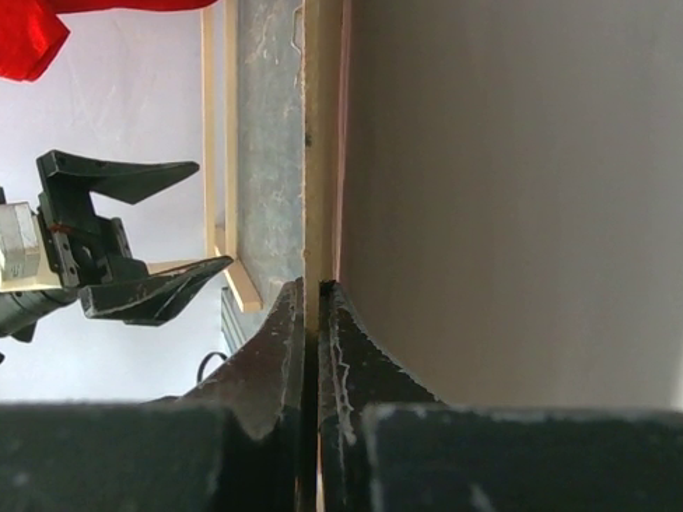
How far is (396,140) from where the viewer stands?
0.346 metres

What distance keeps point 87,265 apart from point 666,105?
418 mm

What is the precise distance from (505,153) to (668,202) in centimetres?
8.2

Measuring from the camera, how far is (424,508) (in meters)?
0.031

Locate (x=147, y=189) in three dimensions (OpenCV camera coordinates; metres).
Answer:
(-0.168, -0.058, 0.516)

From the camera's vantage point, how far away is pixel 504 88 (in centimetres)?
24.9

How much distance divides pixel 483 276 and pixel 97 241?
33.2 cm

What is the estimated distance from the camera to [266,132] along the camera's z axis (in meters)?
0.627

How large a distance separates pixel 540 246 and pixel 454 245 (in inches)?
2.56

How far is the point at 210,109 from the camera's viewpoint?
74.7 cm

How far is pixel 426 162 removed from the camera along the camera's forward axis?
1.039 ft

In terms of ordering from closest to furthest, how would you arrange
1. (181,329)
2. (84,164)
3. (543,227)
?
1. (543,227)
2. (84,164)
3. (181,329)

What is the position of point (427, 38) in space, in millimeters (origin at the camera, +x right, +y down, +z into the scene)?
(43, -110, 303)

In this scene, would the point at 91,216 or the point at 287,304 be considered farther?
the point at 91,216

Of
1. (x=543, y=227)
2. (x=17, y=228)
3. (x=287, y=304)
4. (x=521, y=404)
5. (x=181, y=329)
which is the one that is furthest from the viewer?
(x=181, y=329)

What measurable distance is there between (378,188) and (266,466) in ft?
1.098

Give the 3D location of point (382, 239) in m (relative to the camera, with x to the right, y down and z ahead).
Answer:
(0.025, -0.010, 0.375)

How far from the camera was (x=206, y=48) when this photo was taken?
715mm

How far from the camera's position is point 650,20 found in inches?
7.07

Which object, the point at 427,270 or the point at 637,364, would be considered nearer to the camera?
the point at 637,364

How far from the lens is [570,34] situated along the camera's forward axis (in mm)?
211

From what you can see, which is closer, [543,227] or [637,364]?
[637,364]
